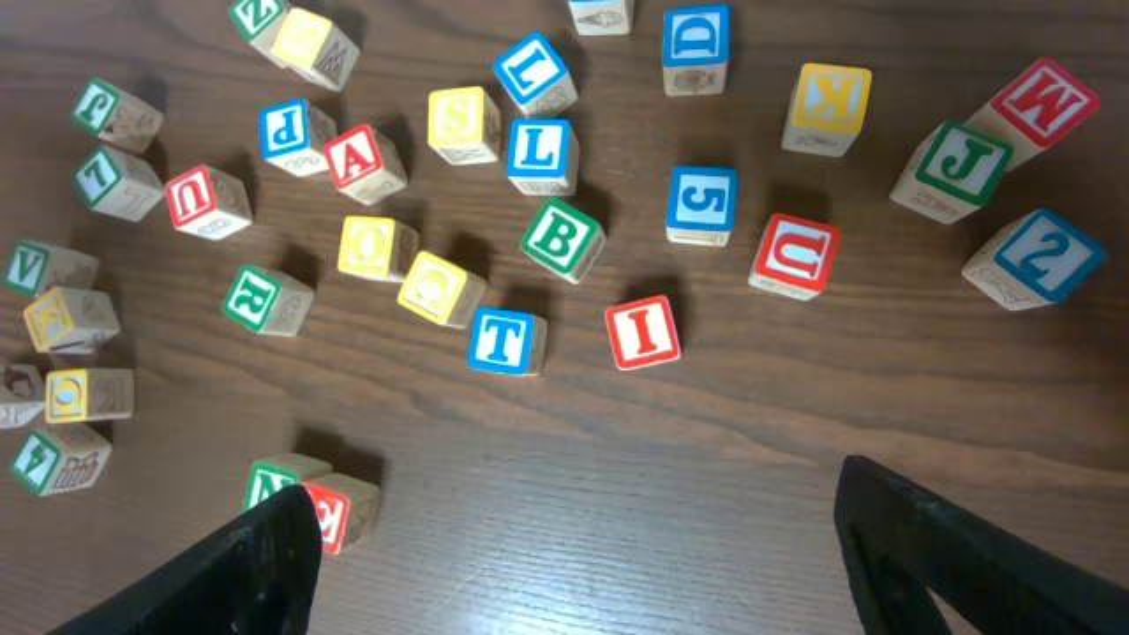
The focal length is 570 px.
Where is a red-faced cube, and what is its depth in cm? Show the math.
Position in the image: (641, 320)
Edge pixels: (636, 302), (650, 366)
Span in pixels = sqrt((650 - 636)^2 + (366 - 302)^2) = 66 px
Actual span ≈ 3.0 cm
Distance = focal length * actual span / span in pixels = 570 * 3.0 / 66 = 25.9 cm
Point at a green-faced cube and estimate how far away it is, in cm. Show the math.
Position in the image: (561, 244)
Edge pixels: (548, 267), (581, 212)
Span in pixels = sqrt((581 - 548)^2 + (267 - 212)^2) = 64 px
Actual span ≈ 3.0 cm
Distance = focal length * actual span / span in pixels = 570 * 3.0 / 64 = 26.7 cm
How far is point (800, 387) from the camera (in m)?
0.273
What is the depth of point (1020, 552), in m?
0.063
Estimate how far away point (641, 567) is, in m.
0.281
